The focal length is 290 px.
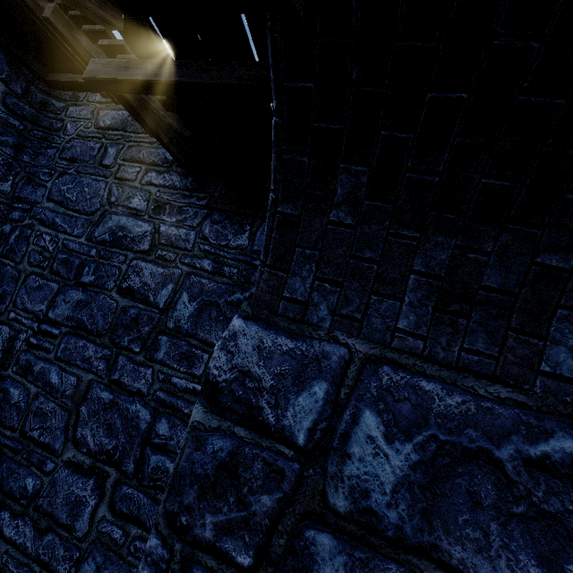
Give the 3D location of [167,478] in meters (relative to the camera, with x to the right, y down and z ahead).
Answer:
(-1.36, 2.19, 3.27)

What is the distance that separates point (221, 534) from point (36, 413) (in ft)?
12.6

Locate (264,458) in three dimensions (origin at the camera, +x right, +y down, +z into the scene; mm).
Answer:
(-121, 954, 1586)

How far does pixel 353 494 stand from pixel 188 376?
258 cm

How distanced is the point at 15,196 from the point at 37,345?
2.86 meters

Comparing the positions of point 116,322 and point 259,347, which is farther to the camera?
point 116,322

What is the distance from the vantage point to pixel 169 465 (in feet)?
10.8

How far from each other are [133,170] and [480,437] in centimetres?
532

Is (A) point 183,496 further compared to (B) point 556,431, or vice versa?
(A) point 183,496

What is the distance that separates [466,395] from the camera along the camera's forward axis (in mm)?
1446

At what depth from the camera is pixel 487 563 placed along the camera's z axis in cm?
127

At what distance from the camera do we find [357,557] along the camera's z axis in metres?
1.38

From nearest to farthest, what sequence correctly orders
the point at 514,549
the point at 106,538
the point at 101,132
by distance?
the point at 514,549, the point at 106,538, the point at 101,132

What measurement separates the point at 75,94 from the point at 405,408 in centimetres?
738

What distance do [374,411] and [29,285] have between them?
541 cm

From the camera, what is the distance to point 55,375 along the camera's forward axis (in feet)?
13.0

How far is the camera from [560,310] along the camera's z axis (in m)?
1.39

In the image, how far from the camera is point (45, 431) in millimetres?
3777

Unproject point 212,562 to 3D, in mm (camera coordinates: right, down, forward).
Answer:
(-392, 1464, 1519)

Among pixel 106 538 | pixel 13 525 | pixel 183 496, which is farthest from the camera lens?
pixel 13 525

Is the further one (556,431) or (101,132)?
(101,132)

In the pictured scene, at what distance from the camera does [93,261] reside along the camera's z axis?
430 cm

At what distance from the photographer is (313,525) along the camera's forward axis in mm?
1457
